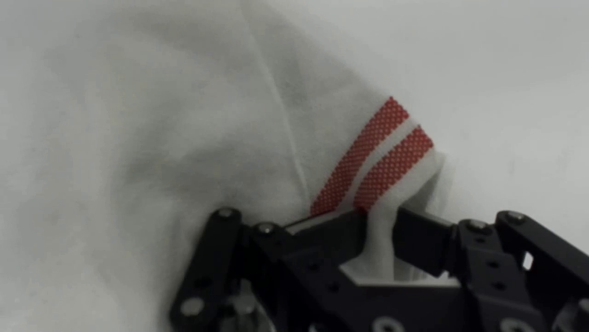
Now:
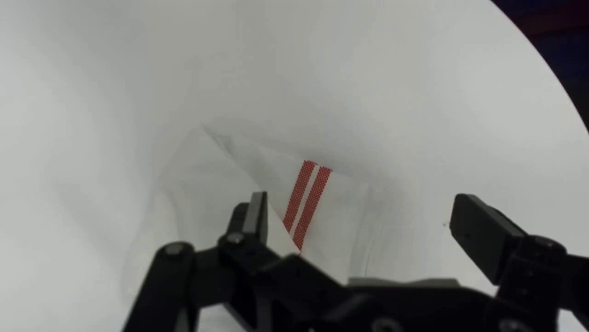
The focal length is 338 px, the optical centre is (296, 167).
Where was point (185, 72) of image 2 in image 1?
out of view
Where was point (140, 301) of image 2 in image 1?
on the gripper
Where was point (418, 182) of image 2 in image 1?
out of view
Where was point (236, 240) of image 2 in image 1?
on the gripper
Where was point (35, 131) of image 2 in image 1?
out of view
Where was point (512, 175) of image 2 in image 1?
out of view
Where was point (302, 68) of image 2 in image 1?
out of view
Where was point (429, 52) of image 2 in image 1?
out of view
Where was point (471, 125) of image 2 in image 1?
out of view
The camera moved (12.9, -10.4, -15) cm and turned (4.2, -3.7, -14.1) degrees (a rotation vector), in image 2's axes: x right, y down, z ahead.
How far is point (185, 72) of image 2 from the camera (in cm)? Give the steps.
Match in image 1: out of view, so can't triangulate
Estimated depth ≈ 28.2 cm
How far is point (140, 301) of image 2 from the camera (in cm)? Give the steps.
Match in image 1: it moves with the camera, so can't triangulate
Estimated depth ≈ 8.5 cm
